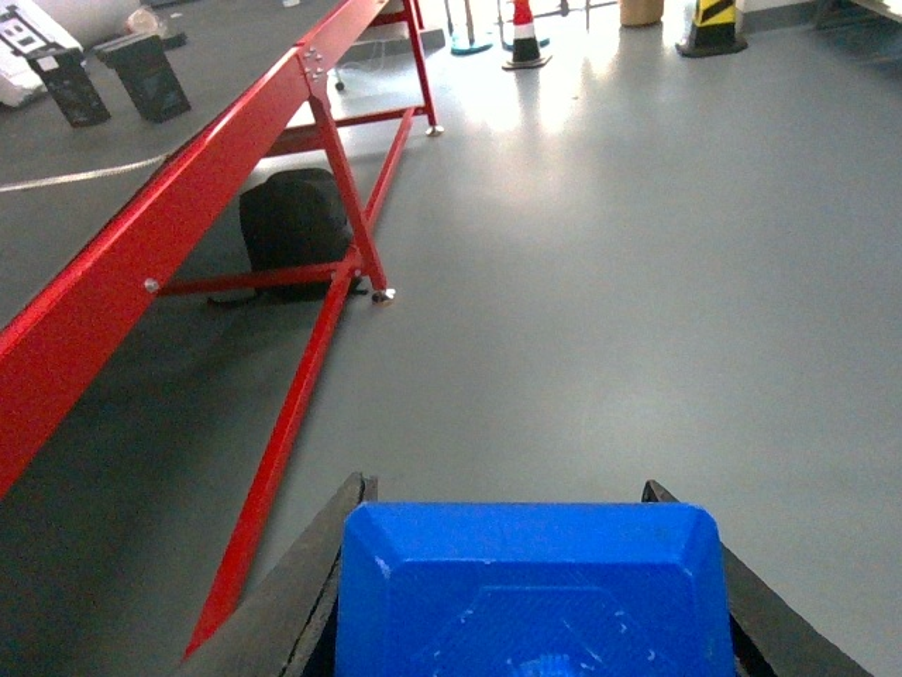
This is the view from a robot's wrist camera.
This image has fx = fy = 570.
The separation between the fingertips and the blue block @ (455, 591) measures 0.04 metres.
